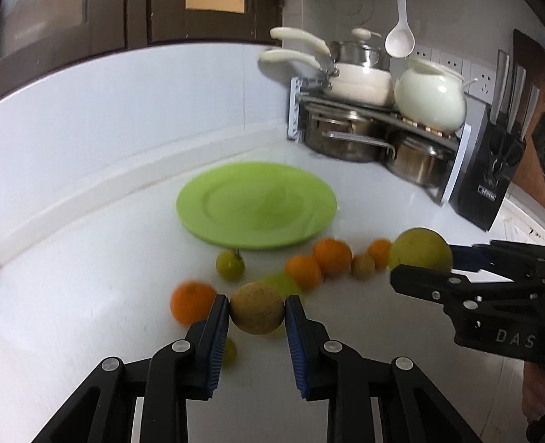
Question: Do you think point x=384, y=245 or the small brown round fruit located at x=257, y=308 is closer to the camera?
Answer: The small brown round fruit located at x=257, y=308.

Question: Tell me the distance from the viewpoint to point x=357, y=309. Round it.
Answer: Around 0.21 m.

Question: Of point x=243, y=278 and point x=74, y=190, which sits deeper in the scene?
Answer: Point x=74, y=190.

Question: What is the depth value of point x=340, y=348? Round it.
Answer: Around 0.07 m.

